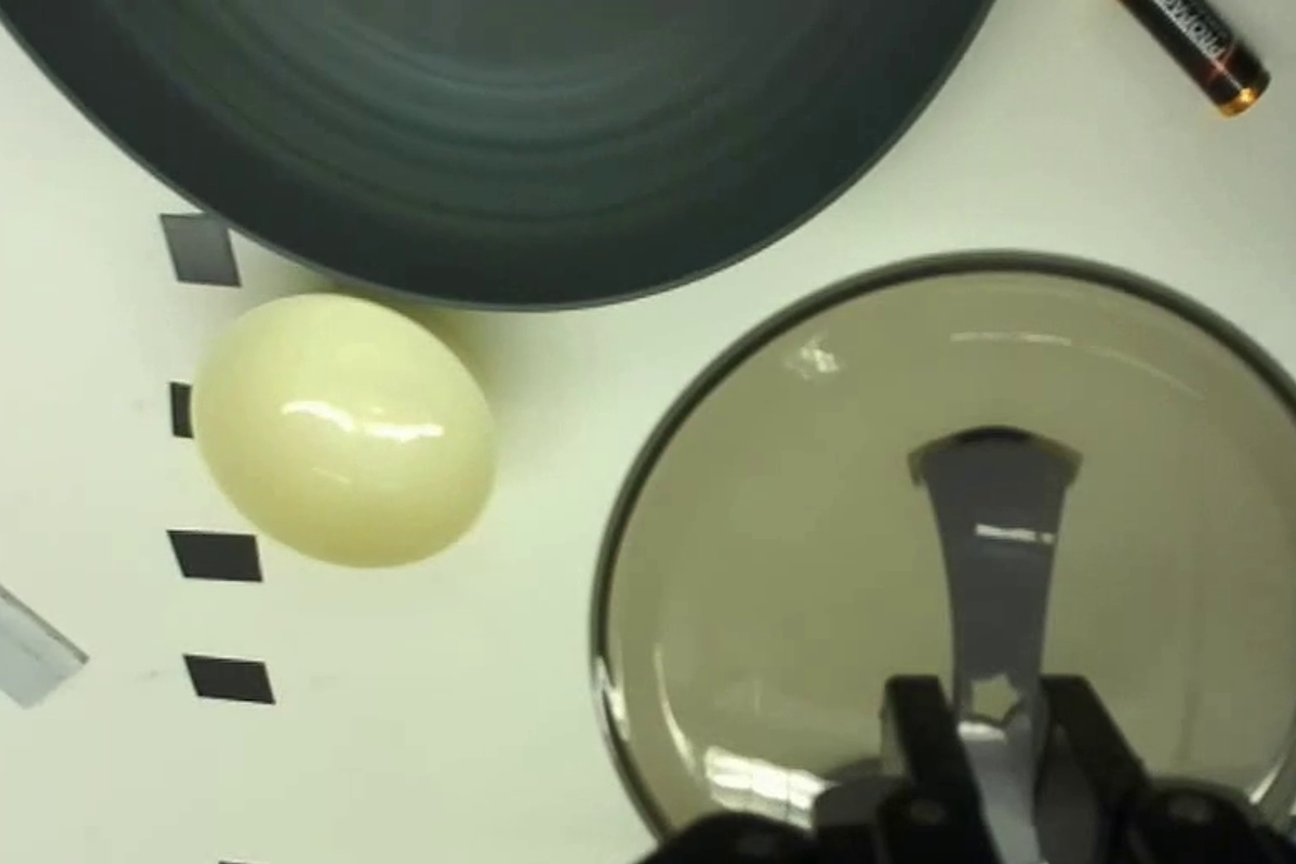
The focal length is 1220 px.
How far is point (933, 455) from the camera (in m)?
0.173
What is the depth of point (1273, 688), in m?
0.181
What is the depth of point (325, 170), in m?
0.308
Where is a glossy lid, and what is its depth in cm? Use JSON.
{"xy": [991, 471], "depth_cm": 17.3}
